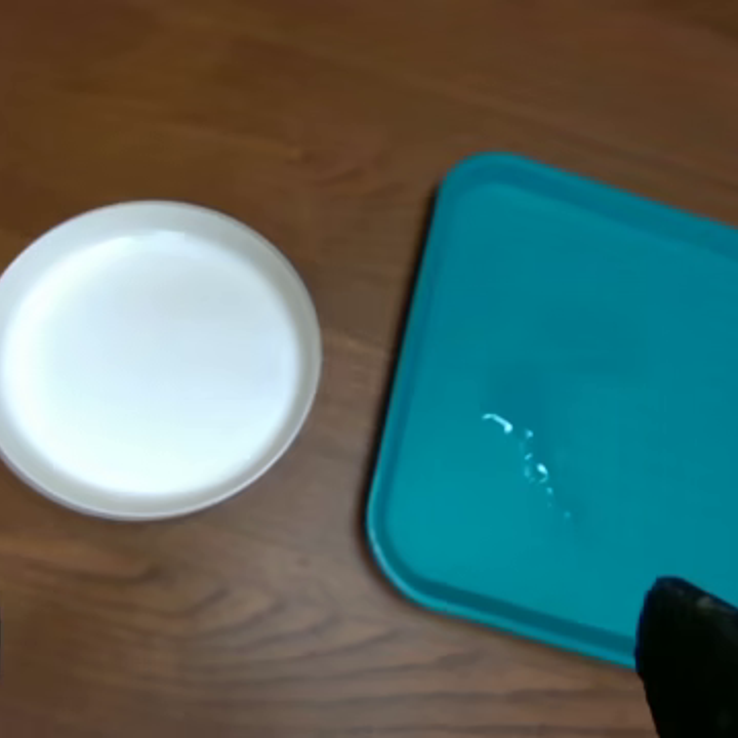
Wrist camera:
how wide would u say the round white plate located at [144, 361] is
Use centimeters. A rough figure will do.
The estimated width of the round white plate located at [144, 361] is 19 cm.
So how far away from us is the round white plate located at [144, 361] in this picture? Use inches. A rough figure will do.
From the viewpoint of this photo, the round white plate located at [144, 361] is 15 in away.
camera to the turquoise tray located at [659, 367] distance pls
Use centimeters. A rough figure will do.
From the lens, the turquoise tray located at [659, 367] is about 43 cm away.
